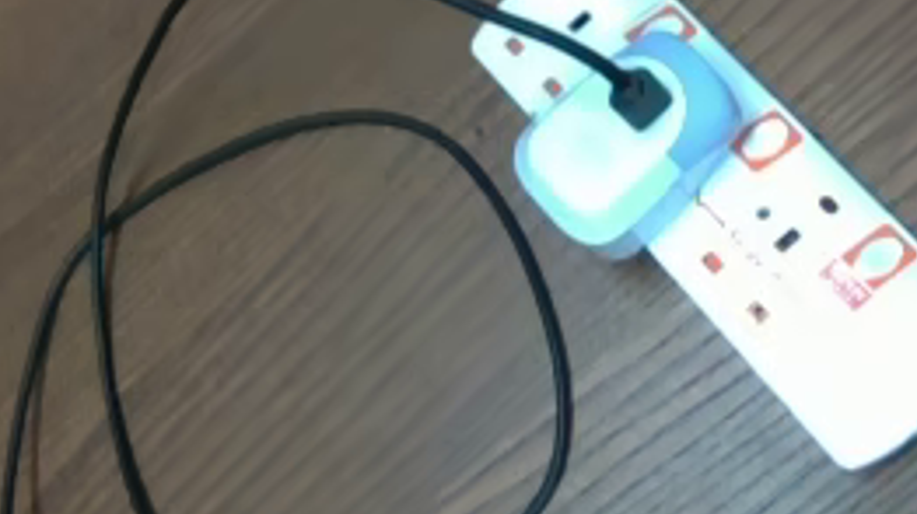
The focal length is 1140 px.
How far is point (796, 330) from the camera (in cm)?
35.8
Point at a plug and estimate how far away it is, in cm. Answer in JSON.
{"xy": [617, 148], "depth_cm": 35.1}
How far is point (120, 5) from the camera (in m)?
0.491
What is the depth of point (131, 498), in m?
0.455
